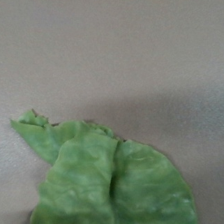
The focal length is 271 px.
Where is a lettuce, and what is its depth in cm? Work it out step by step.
Pixel: (114, 209)
Edges: (35, 206), (185, 182)
Span in the image = √((185 − 35)² + (206 − 182)²) = 152 px
True span ≈ 10.1 cm
Depth = focal length × true span ÷ span in the image = 271 × 10.1 ÷ 152 = 18.0 cm
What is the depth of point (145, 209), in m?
0.176
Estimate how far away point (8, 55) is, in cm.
18.2
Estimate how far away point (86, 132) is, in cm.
17.1
